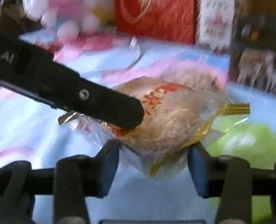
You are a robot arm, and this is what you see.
Need to know if point column 45, row 179 is further from the camera than point column 255, row 153. True or false?
False

How far does the camera sit from point column 215, row 52, in centimeters?
~46 centimetres

What depth would a depth sensor at the camera report for point column 266, row 72, in centimeters?
~29 centimetres

Compute the depth of point column 54, row 141 in camera coordinates. Answer in centimeters.
~24 centimetres

how far between point column 52, row 20 and point column 266, row 72
Answer in centimeters.
~43 centimetres

For point column 6, row 7 and point column 52, row 20, which is farther from the camera?
Point column 6, row 7

What distance is there between point column 215, row 52 and point column 54, row 141, in centimeters?
~33 centimetres

Between point column 255, row 153 and point column 45, row 179, what's the distance, in centimeters?
~14 centimetres

